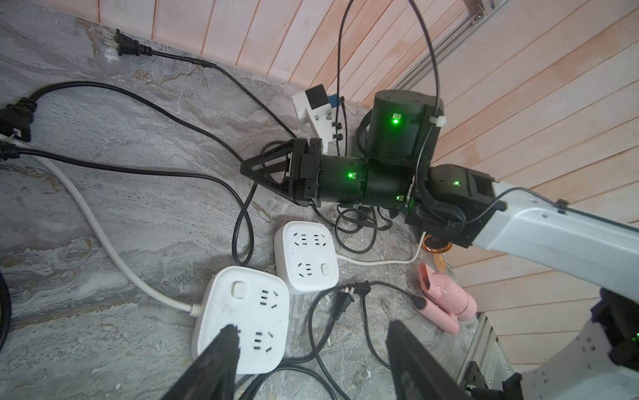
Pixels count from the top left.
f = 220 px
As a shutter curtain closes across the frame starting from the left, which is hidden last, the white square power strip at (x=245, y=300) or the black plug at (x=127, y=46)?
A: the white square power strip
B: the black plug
A
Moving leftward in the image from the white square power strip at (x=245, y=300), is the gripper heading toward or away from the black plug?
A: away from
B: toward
B
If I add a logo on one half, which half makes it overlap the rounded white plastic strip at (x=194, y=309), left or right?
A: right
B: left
B
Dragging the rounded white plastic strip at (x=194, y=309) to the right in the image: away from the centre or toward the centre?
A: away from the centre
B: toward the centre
B
